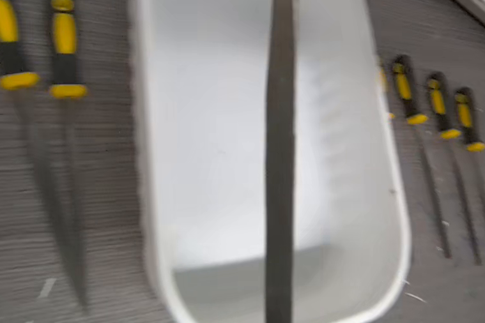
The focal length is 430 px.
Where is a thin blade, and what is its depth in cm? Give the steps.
Position in the image: (35, 144)
Opposite edges: (18, 90), (84, 306)
Span in pixels = √((84 − 18)² + (306 − 90)²) = 226 px
Actual span ≈ 11.5 cm
Depth = focal length × actual span / span in pixels = 430 × 11.5 / 226 = 21.9 cm
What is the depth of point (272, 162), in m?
0.064
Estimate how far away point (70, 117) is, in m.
0.246
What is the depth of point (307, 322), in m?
0.229
